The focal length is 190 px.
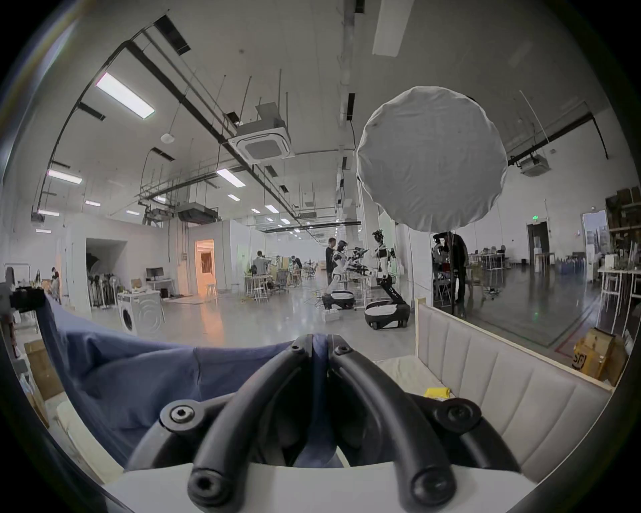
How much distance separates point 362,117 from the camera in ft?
14.442

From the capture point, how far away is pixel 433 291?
2366mm

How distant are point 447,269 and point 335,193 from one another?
600.1 cm

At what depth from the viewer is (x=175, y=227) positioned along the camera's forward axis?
6.203 m

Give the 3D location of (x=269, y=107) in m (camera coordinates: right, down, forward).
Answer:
(-1.336, -3.887, 3.822)

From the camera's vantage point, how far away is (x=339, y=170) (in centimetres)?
681.4

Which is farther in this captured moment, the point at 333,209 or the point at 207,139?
the point at 333,209

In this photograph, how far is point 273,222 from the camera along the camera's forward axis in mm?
7763

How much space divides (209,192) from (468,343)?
341.62 inches

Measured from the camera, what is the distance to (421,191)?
2.986 feet

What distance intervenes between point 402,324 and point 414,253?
4.042 ft

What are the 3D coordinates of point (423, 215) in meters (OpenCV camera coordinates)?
(0.607, -0.243, 1.000)

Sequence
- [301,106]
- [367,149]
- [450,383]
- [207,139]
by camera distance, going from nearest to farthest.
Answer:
[450,383]
[367,149]
[301,106]
[207,139]

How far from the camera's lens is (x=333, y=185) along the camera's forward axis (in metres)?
8.068

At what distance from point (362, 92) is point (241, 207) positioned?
6350 mm

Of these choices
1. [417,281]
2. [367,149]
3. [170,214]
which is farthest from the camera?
[170,214]

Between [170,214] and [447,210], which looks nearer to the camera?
[447,210]

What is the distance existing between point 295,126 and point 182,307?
6586 millimetres

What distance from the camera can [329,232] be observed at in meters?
7.709

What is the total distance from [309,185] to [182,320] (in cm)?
716.3

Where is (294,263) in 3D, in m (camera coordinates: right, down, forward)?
(-0.976, 0.259, 6.990)

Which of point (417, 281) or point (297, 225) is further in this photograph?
point (297, 225)

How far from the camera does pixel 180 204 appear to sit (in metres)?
6.123
